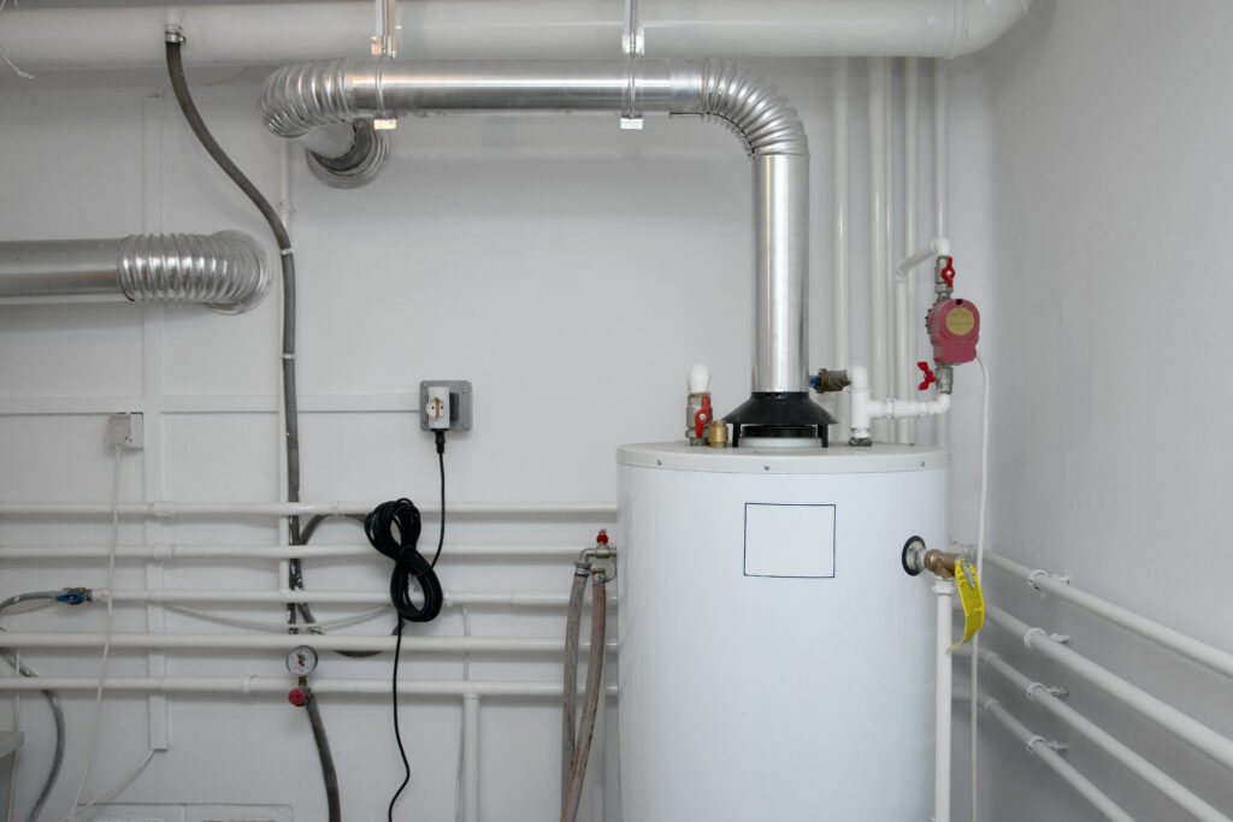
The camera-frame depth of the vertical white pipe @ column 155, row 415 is 78 in.
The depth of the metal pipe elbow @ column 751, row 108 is 61 in.
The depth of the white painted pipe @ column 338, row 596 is 75 in.
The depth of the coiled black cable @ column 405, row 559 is 73 in.
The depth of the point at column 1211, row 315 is 50 in.
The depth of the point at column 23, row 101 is 79 in.
